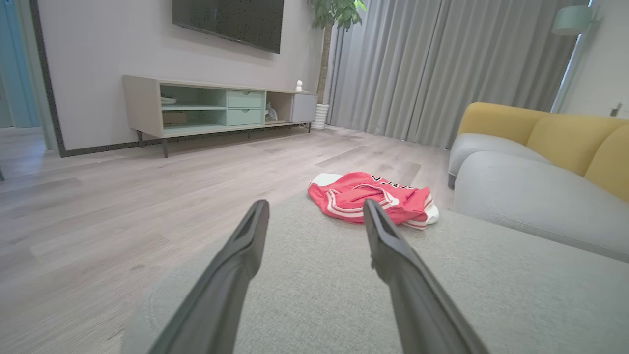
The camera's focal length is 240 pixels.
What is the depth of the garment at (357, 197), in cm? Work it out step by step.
Real size ~ 23.7 cm
Opposite edges: (308, 193), (434, 204)
Apparent size = sqrt((434 - 308)**2 + (204 - 193)**2) = 126 px
Distance = focal length * real size / apparent size = 240 * 23.7 / 126 = 45.1 cm
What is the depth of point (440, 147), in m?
3.44
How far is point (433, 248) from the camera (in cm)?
34.5
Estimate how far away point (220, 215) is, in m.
1.07
